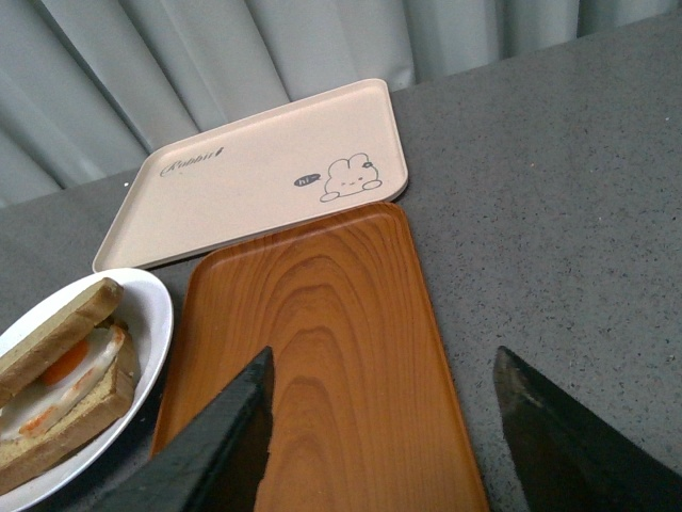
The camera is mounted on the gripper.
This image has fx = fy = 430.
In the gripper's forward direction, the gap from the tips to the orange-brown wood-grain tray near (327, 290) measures 8.9 inches.
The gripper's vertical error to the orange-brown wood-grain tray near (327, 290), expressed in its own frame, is 5.3 inches down.
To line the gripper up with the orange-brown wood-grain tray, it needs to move 0.8 inches to the left.
